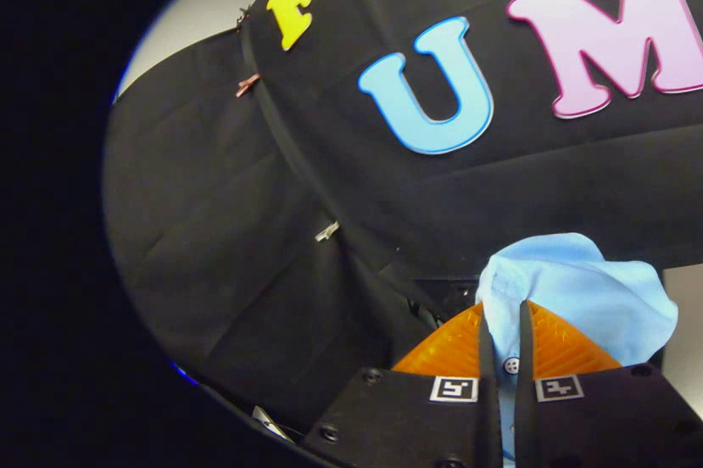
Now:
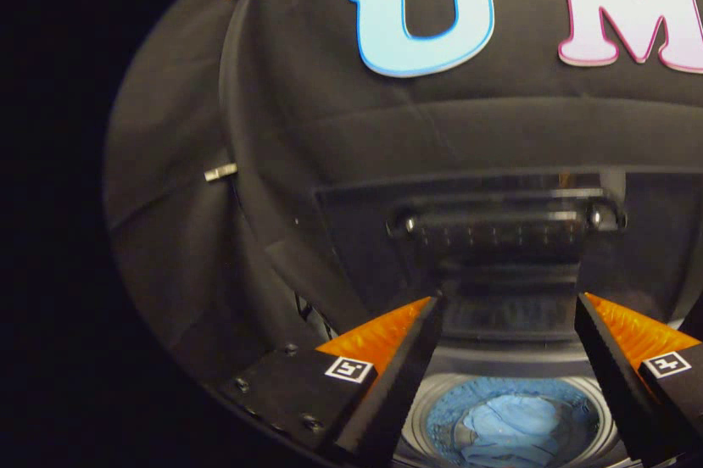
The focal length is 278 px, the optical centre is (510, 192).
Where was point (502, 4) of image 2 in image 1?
[489, 72]
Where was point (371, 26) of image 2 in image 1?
[395, 116]
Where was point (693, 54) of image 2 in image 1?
[692, 71]
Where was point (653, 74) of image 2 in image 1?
[650, 105]
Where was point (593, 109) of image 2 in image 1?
[599, 152]
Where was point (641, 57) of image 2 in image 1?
[634, 92]
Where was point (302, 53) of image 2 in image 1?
[349, 138]
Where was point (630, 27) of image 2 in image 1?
[616, 63]
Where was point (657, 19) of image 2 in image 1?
[644, 43]
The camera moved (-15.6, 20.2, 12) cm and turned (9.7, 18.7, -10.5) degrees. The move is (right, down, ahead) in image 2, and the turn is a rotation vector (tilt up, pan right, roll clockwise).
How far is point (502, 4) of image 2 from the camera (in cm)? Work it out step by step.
Match in image 1: (489, 72)
Lens distortion: too large to triangulate
Depth ≈ 41.2 cm
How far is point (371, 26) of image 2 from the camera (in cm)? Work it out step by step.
Match in image 1: (395, 116)
Lens distortion: too large to triangulate
Depth ≈ 42.4 cm
